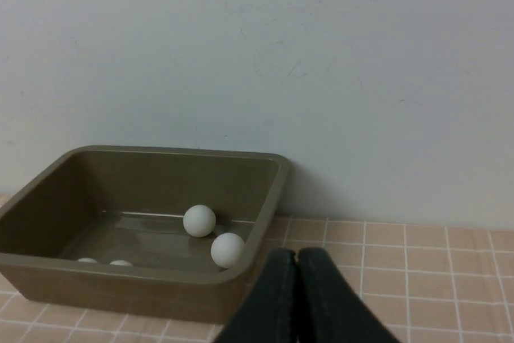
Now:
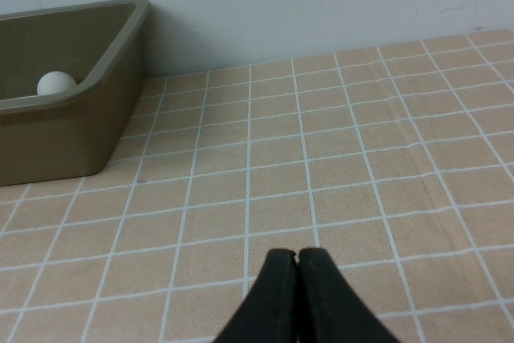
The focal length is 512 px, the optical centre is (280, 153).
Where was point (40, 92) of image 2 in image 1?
[187, 226]
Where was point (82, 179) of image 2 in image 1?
[213, 327]
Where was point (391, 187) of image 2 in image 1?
out of view
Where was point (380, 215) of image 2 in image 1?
out of view
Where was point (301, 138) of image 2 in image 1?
[407, 332]
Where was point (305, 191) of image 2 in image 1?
out of view
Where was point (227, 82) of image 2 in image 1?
[342, 239]
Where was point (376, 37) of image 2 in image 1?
[488, 221]
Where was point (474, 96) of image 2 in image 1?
out of view
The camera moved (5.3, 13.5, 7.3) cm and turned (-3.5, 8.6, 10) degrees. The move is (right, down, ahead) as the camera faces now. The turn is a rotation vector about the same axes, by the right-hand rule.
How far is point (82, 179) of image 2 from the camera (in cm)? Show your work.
Match in image 1: (213, 327)
Lens distortion: small
Without the rotation = (213, 327) rotated by (3.5, -8.6, -10) degrees = (164, 313)
Parallax in y = 313 − 179 = 134 px
Pixels from centre = 313 − 153 = 160 px
Depth = (focal length × move down − pixels from centre × move ahead) / parallax = (512 × 13.5 − 160 × 7.3) / 134 = (6912 − 1168) / 134 = 5744 / 134 = 42.9 cm
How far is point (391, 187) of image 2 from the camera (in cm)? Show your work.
Match in image 1: out of view, so can't triangulate
Depth ≈ 37.0 cm
